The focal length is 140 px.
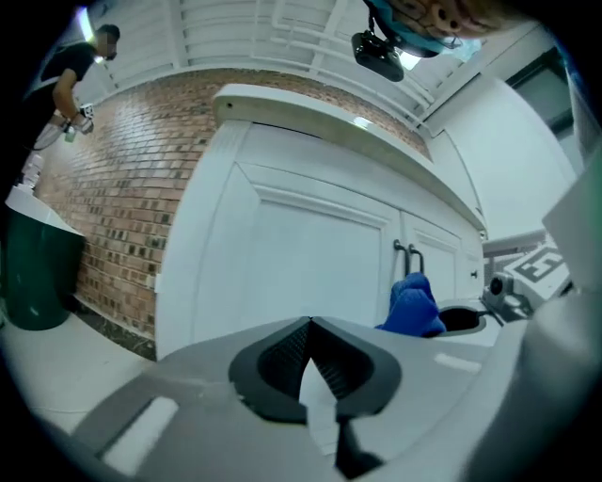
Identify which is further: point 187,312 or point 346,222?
point 346,222

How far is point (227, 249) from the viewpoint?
14.9cm

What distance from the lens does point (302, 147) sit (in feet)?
0.65

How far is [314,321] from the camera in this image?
3.84 inches

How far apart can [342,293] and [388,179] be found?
0.751ft

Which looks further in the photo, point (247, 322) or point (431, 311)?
point (247, 322)

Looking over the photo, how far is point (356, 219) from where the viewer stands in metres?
0.21

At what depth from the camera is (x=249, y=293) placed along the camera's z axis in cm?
15.0

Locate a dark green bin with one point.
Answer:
(33,274)

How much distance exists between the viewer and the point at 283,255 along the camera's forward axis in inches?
6.67

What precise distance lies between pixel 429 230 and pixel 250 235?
0.35 metres

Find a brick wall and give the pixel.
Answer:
[123,179]

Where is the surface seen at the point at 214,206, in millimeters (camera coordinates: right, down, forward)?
(-110, -48, 152)

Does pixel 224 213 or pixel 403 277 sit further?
pixel 403 277

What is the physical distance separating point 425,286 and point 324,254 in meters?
0.12

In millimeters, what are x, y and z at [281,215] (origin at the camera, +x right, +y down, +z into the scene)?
(-31, -40, 177)

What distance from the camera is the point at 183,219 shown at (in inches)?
5.45

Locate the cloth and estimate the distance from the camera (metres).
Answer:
(414, 306), 0.095 metres

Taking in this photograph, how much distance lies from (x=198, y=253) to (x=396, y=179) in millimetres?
356

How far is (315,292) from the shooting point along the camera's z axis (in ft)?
0.56
